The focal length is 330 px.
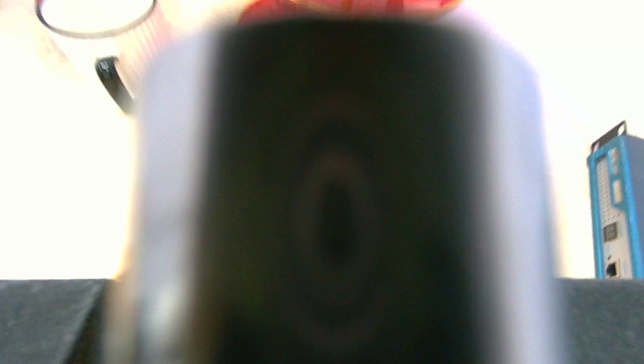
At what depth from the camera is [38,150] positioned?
30.2 centimetres

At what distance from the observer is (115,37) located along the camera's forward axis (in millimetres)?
251

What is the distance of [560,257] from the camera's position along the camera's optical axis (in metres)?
0.297

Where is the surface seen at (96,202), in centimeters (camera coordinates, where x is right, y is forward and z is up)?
(-20.1, 28.4, -1.3)

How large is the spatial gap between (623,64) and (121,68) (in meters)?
0.535

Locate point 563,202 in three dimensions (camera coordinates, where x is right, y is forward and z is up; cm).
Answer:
(23.4, 32.4, -1.4)

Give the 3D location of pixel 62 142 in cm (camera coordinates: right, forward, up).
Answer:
(-25.2, 30.9, 4.3)

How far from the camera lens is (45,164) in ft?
0.972

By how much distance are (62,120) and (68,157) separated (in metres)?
0.048

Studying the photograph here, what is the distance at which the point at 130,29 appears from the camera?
10.00 inches

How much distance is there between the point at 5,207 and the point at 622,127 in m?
0.574

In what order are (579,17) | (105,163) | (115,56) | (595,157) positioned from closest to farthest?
(115,56) → (105,163) → (595,157) → (579,17)

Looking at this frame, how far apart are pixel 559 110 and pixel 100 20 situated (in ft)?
1.609

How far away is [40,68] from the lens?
1.144 feet

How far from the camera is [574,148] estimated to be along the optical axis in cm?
35.9

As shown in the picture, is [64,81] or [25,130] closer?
[25,130]

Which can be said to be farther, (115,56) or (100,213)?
(100,213)

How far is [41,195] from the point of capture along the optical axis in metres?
0.282

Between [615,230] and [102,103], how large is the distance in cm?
50.1

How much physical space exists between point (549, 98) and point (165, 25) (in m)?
0.427

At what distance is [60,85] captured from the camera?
1.117 feet

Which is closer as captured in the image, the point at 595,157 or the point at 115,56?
the point at 115,56

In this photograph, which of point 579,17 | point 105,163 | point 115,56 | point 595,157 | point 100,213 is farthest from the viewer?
point 579,17
